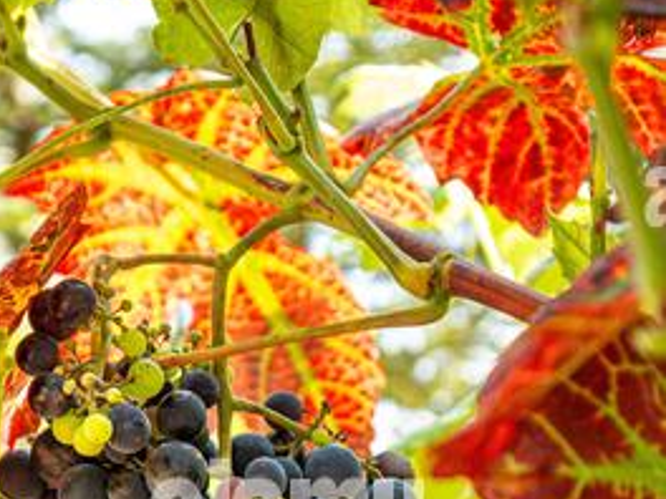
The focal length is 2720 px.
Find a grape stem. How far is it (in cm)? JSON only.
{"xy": [314, 333], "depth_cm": 75.6}
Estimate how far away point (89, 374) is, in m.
0.738
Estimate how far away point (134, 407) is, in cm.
73.2
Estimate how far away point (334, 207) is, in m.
0.751
